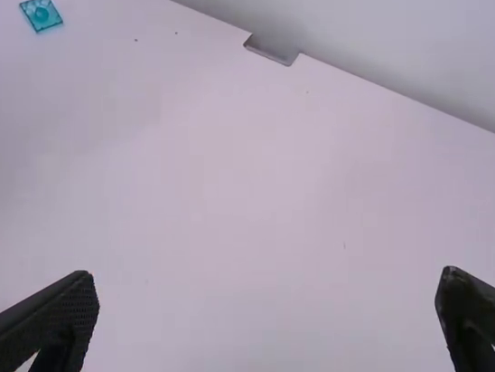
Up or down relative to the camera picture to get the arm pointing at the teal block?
up
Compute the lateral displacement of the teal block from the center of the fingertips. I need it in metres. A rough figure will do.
left by 0.26
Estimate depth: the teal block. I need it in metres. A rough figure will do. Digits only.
0.40
